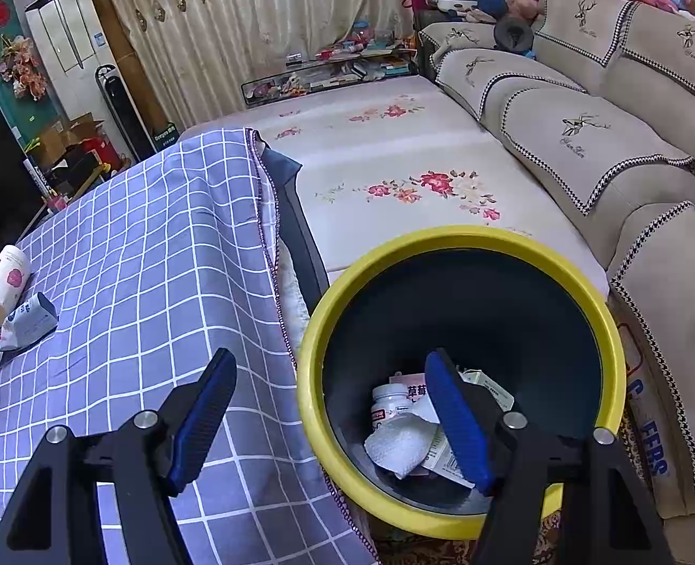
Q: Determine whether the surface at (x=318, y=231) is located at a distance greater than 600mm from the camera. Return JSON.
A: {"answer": true}
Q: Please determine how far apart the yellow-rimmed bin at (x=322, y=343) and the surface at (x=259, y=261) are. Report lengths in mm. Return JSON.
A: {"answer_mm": 101}
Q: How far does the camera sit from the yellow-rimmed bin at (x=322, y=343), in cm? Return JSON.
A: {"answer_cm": 21.9}
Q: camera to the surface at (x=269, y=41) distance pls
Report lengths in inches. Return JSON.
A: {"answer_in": 77.4}
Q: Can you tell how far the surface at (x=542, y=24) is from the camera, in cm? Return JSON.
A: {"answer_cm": 114.6}
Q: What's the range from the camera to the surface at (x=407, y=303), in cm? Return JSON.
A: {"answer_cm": 29.1}
